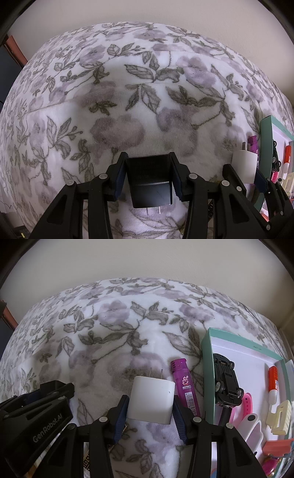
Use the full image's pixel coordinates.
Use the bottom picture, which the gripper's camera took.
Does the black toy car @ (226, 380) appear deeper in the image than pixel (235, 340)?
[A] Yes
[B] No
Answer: [B]
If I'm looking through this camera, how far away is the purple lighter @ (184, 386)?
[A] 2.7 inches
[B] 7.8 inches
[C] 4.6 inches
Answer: [C]
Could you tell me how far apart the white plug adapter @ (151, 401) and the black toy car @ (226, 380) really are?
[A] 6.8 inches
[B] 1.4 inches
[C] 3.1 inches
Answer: [C]
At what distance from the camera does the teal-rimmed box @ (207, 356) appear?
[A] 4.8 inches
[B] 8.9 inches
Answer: [A]
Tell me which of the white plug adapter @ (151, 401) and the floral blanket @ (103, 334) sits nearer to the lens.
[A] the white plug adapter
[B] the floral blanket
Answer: [A]
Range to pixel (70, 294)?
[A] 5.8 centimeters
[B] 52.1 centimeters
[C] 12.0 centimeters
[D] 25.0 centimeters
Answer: [D]
